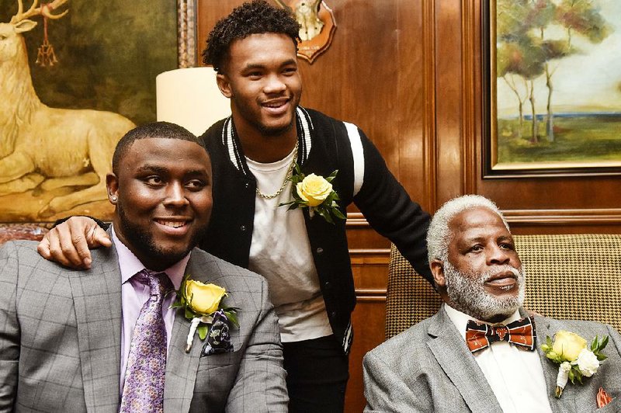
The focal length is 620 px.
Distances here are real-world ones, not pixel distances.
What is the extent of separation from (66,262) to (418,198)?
8.30 ft

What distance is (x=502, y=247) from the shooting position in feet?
8.23

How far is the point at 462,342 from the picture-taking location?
237 centimetres

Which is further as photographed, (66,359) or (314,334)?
(314,334)

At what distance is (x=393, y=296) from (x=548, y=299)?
67 centimetres

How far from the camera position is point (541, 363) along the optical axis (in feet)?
7.74

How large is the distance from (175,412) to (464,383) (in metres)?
1.04

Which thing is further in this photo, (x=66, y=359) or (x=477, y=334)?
(x=477, y=334)

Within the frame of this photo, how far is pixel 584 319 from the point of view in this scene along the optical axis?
8.80ft

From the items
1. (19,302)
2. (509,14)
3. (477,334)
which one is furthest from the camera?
(509,14)

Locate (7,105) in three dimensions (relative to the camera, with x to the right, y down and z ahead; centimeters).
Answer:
(-212, -71, 437)

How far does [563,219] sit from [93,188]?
3067 millimetres

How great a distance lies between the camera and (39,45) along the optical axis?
4.30 meters

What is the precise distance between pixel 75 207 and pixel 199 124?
4.95ft

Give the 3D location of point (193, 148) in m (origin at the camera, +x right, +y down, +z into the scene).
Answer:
(-0.37, -0.18, 1.98)

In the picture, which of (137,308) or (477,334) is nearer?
(137,308)

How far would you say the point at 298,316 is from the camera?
8.69 ft

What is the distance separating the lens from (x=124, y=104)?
4.23 metres

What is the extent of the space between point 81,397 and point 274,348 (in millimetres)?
632

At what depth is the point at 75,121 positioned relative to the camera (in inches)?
169

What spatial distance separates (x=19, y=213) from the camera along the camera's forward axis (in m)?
4.36

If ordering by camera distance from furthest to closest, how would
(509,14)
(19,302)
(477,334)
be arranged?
(509,14), (477,334), (19,302)

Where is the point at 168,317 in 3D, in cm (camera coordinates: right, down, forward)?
(-46, 36, 202)
